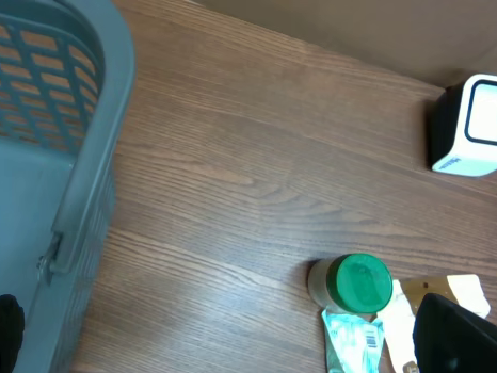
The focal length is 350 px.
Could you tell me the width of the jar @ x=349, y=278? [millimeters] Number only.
61
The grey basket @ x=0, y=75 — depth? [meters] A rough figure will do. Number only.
0.29
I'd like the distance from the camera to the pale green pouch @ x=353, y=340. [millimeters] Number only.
417
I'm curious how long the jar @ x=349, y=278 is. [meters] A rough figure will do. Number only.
0.10
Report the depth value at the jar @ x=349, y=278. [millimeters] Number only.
376
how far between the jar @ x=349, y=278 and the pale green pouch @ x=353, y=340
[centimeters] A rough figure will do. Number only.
10
